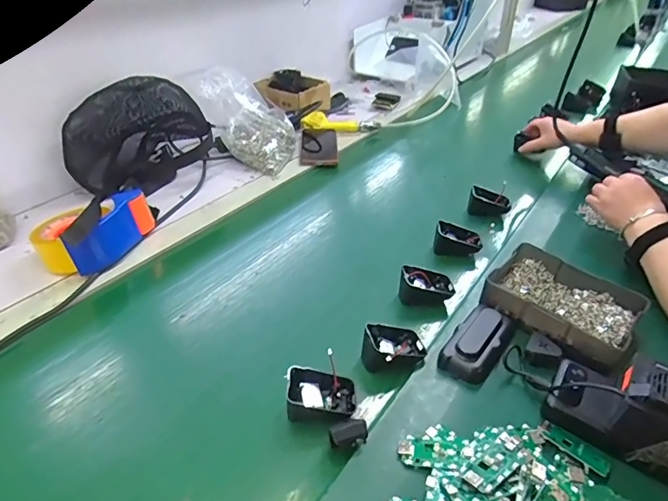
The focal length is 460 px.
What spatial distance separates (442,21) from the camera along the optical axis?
135.3 cm

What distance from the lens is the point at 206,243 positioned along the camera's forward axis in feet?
2.540

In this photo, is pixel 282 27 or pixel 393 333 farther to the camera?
pixel 282 27

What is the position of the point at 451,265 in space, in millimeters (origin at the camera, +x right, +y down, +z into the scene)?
(177, 23, 688)

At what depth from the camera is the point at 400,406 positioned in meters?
0.454

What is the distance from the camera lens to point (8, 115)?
758 mm

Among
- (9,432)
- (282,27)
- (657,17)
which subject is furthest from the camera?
(657,17)

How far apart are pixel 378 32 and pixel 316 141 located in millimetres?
571

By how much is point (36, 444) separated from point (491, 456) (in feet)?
1.815

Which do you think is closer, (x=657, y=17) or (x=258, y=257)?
(x=258, y=257)

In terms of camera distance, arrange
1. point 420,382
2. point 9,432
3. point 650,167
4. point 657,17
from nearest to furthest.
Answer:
point 420,382
point 9,432
point 650,167
point 657,17

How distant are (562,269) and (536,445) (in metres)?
0.253

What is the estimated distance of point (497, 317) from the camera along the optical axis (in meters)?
0.532

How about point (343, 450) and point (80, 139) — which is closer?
point (343, 450)

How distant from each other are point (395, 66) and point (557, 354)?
1.069m

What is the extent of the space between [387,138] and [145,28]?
558mm

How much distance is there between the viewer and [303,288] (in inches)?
25.54

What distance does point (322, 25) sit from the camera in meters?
1.243

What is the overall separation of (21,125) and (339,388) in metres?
0.711

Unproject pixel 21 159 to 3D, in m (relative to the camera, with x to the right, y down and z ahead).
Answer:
(-0.537, -0.156, 0.786)

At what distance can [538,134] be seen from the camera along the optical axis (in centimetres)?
95.5

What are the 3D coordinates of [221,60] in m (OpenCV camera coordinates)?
(-0.269, -0.452, 1.086)

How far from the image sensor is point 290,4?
3.795 ft
